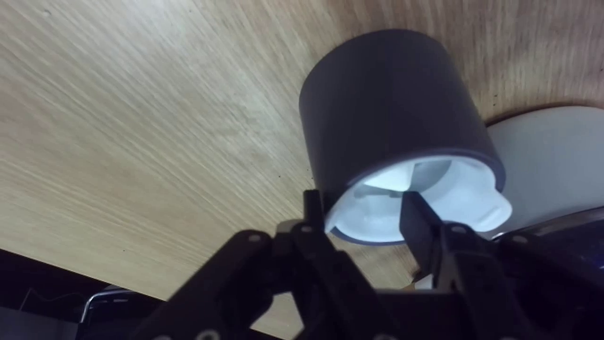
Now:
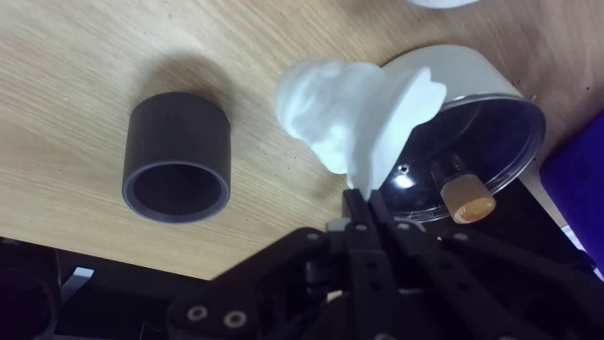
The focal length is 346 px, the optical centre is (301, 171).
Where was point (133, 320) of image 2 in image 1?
[16, 286]
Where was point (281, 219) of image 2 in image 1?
hidden
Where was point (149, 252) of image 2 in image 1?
[91, 260]
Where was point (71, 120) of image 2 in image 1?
[42, 61]
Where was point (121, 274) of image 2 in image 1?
hidden
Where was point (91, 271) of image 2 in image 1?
out of view
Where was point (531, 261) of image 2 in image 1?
on the gripper
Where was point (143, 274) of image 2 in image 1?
hidden
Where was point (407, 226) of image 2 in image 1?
on the gripper
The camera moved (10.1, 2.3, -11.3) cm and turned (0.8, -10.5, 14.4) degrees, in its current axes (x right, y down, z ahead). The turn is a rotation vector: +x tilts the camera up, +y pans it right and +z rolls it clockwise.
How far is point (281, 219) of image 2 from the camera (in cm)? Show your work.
Match in image 1: hidden, so can't triangulate
Estimated depth ≈ 50.3 cm
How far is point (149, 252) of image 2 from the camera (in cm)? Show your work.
Match in image 1: (91, 260)
Lens distortion: small
Corrected for the turn = (91, 260) rotated by (-0.8, 10.5, -14.4) degrees = (195, 296)
Parallax in x = 195 − 149 = 46 px
Pixels from centre = 195 − 301 = -106 px
Depth = (focal length × move right − pixels from centre × move ahead) ÷ parallax = (346 × 10.1 − (-106) × (-11.3)) ÷ 46 = (3494.6 − 1197.8) ÷ 46 = 2296.8 ÷ 46 = 49.9 cm
